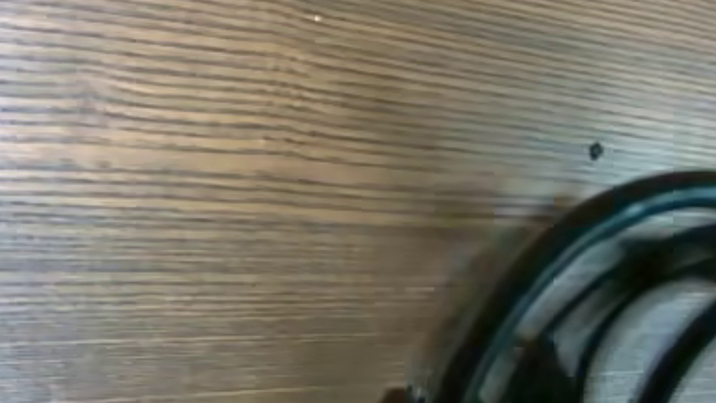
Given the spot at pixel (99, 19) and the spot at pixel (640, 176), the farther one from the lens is the spot at pixel (640, 176).
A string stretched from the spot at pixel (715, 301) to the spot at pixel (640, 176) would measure 56 millimeters.
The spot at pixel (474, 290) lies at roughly 171 millimeters from the camera.
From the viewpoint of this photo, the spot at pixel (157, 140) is 146 millimeters away.
